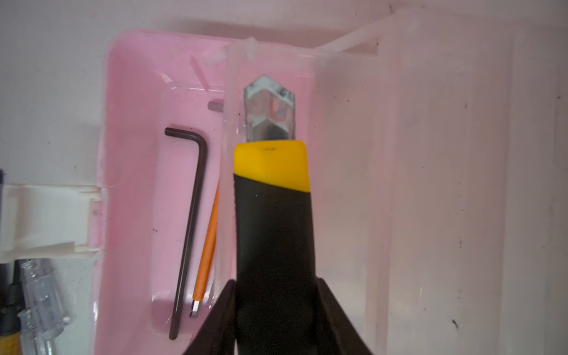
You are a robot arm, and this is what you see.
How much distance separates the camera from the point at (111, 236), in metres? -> 0.151m
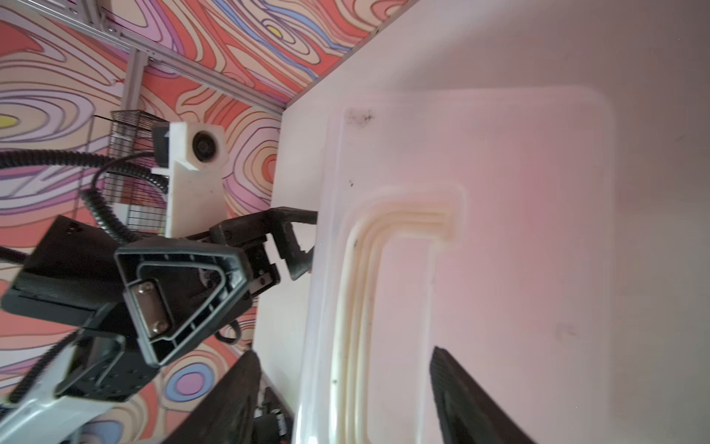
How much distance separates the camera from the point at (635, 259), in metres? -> 0.179m
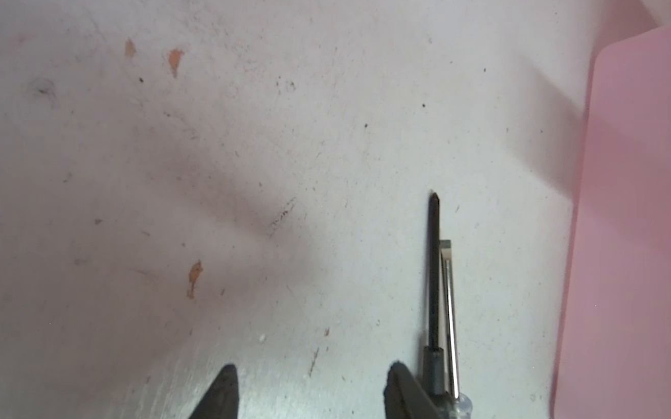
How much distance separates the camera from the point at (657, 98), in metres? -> 0.216m
